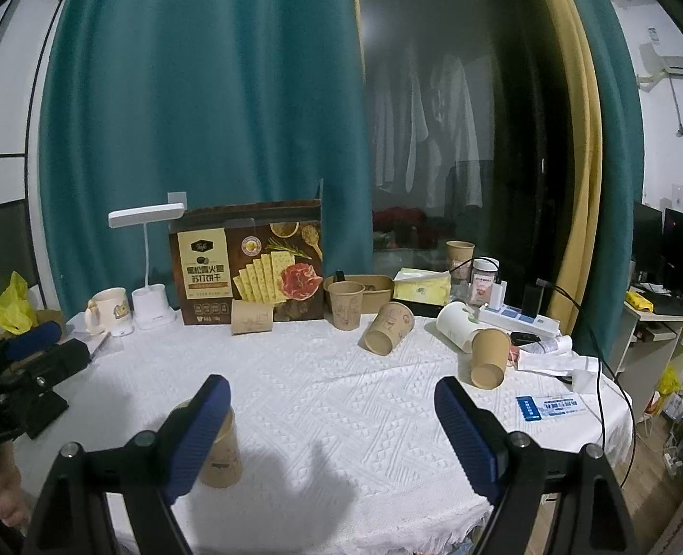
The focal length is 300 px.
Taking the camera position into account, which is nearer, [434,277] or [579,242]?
[434,277]

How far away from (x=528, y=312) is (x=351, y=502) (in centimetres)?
52.8

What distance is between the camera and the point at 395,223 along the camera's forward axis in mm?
1128

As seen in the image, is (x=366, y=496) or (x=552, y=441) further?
(x=552, y=441)

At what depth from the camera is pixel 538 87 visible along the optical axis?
0.777 m

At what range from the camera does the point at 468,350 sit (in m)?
0.469

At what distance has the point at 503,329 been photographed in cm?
54.7

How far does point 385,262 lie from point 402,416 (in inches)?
31.86

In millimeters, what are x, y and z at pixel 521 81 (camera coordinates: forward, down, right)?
(848, -835, 758)

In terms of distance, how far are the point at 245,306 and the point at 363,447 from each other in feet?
1.201

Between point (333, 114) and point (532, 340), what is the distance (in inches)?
24.42

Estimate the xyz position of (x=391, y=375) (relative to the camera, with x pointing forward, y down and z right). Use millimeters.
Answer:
(441, 153, 80)

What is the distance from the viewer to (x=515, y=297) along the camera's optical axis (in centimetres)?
108.6

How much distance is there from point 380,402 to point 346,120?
0.550 metres

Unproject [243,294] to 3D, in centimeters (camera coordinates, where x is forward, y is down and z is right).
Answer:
(59.8, 3.4, -20.7)

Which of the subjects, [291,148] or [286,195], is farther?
[286,195]

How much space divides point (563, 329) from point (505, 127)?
86.7cm

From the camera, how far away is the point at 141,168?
56.8 cm

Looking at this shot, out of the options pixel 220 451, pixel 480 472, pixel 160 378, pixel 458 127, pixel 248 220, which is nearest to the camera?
pixel 480 472

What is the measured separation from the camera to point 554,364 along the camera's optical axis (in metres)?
0.391

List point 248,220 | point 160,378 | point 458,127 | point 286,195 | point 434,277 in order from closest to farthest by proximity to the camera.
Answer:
1. point 160,378
2. point 248,220
3. point 434,277
4. point 286,195
5. point 458,127

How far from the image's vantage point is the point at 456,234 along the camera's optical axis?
4.684ft

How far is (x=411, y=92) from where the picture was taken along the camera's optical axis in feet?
3.477
